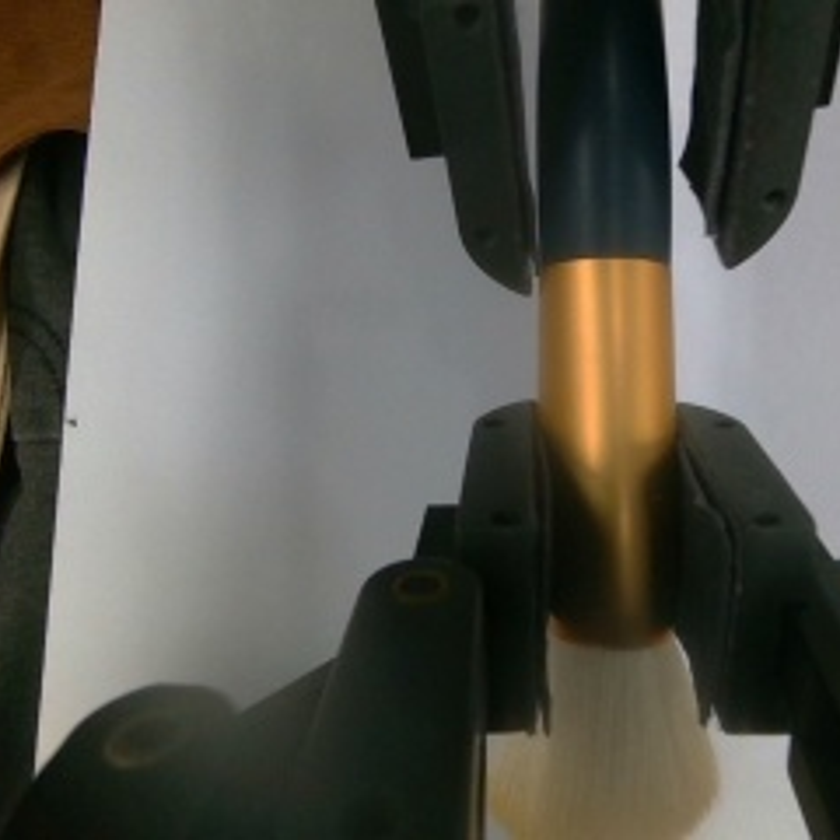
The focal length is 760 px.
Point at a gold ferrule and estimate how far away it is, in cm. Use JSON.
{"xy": [603, 411], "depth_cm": 8.3}
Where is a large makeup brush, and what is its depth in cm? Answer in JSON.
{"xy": [610, 778], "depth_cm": 7.6}
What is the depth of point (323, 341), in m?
0.172
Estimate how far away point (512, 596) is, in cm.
6.9
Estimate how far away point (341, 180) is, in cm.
17.3
